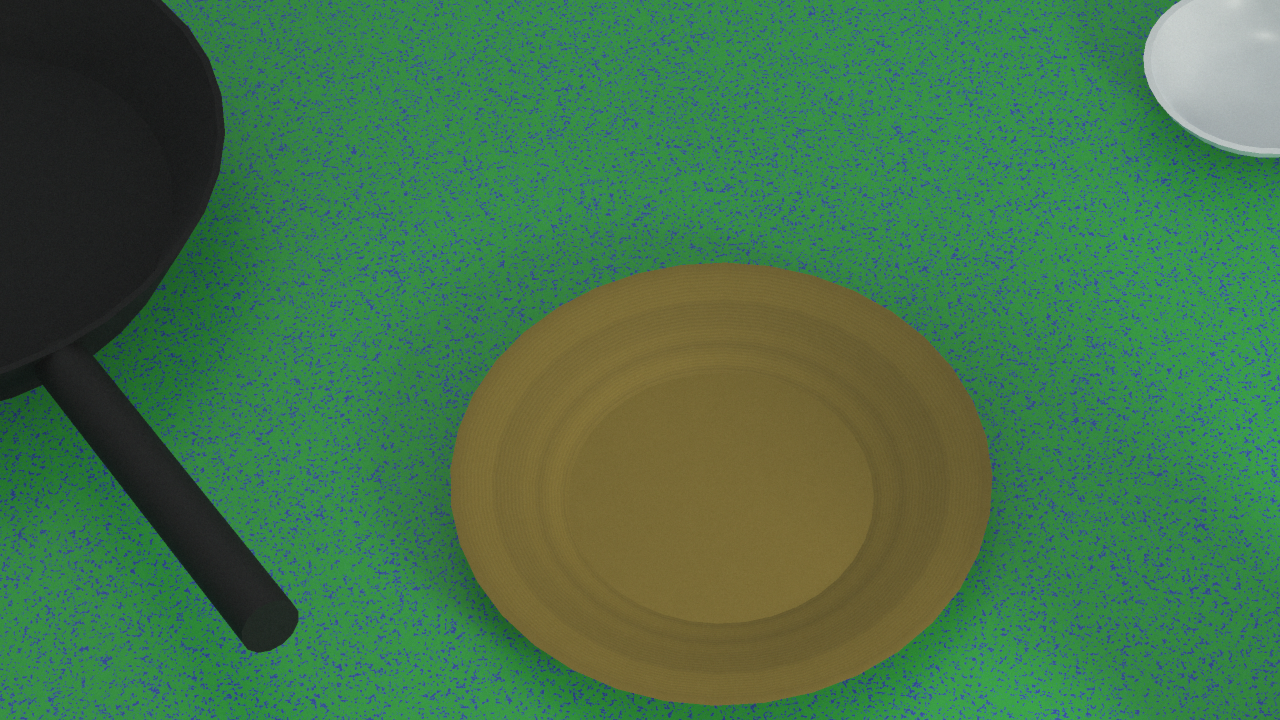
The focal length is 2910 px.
[request] In this picture, how far from the camera is the plate @ (x=721, y=484)? Reply in plain English.
[reply] The plate @ (x=721, y=484) sits about 109.7 cm away.
[request] what's the real distance the spot at pixel (x=1036, y=575) to the plate @ (x=721, y=484)
Reply in plain English.
[reply] Just about 12.2 cm.
[request] How far away does the spot at pixel (x=113, y=274) sit from the point where this was shot? Reply in plain English.
[reply] About 116.8 cm.
[request] Which is the closer of the two, the spot at pixel (x=526, y=73) or the spot at pixel (x=1036, y=575)? Reply in plain English.
[reply] Closer: the spot at pixel (x=1036, y=575)
[request] What's the z-distance of the spot at pixel (x=791, y=654) from the camera? Reply in plain English.
[reply] Around 104.1 cm.
[request] From this vantage point, how far off is the spot at pixel (x=973, y=530)? Reply in plain English.
[reply] 106.4 cm or so.
